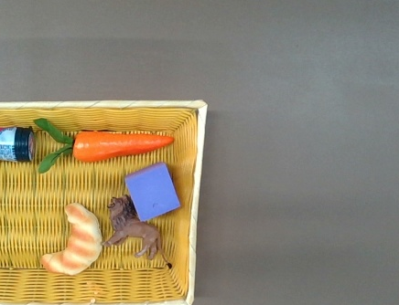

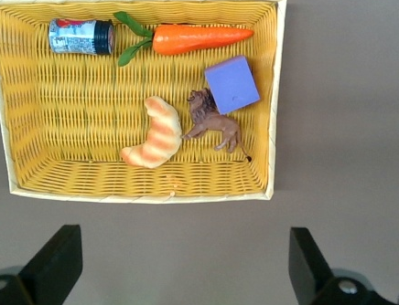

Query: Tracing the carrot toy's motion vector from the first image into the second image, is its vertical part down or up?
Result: Up.
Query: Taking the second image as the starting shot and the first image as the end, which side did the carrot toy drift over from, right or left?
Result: Right.
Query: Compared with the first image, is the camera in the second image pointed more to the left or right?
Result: Left.
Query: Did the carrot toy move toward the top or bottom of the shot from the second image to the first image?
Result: Bottom.
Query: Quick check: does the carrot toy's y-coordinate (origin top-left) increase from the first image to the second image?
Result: No.
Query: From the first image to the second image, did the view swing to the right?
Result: No.
